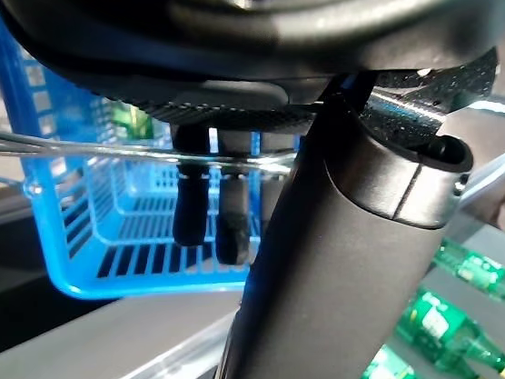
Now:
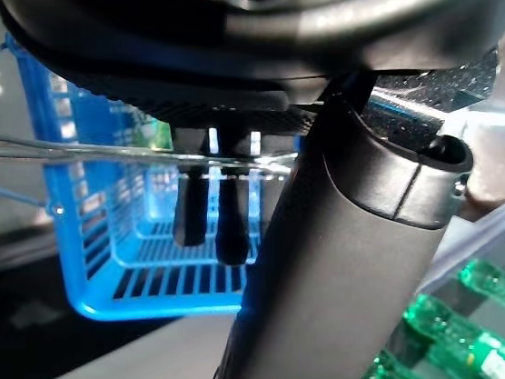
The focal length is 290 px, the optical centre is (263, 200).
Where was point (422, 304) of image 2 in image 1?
hidden
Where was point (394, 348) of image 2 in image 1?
hidden
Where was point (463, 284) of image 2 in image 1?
hidden
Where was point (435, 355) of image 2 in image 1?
hidden
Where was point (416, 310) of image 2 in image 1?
hidden
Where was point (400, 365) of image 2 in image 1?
hidden
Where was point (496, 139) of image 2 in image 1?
[459, 118]
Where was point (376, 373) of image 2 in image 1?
hidden
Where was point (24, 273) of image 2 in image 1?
out of view
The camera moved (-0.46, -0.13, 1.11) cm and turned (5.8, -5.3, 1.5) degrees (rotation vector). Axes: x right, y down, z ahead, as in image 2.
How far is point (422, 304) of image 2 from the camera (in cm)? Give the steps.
Match in image 1: hidden, so can't triangulate
Depth by eye ≈ 42.7 cm
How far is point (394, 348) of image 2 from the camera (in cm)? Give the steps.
Match in image 1: hidden, so can't triangulate
Depth by eye ≈ 41.8 cm
